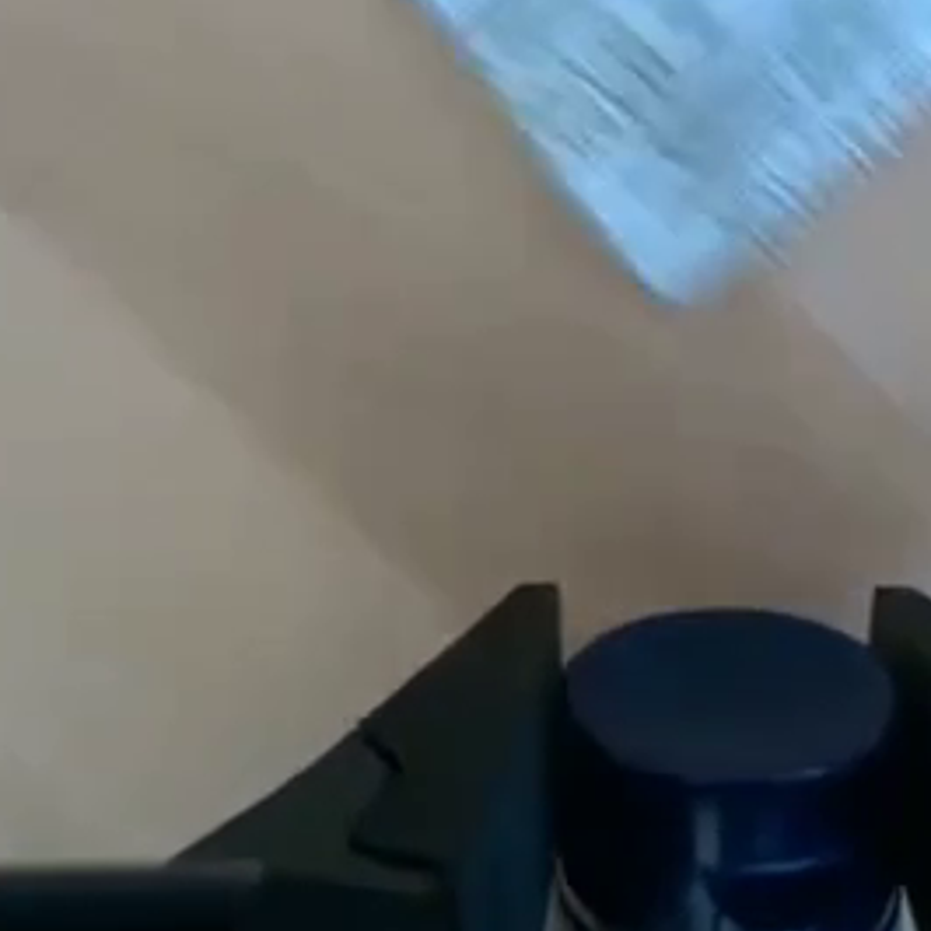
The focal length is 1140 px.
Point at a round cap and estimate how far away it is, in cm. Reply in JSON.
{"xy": [729, 701], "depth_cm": 8.7}
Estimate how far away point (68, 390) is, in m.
0.117
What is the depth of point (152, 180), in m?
0.114
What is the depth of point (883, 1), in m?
0.113
